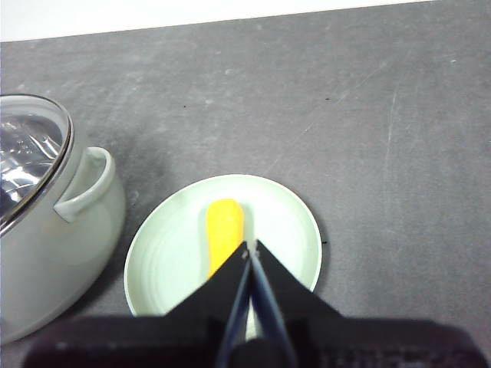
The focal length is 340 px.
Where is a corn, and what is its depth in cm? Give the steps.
Location: (224, 234)
Edges: (206, 238), (243, 238)
Span in the image = 243 - 206 = 37 px
Physical span ~ 3.7 cm
Distance from the camera = focal length * physical span / span in the image = 340 * 3.7 / 37 = 34.0 cm
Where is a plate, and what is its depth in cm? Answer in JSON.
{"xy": [288, 222], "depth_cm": 37.6}
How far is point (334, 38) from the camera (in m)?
0.62
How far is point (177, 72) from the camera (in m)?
0.63
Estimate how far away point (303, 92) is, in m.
0.53
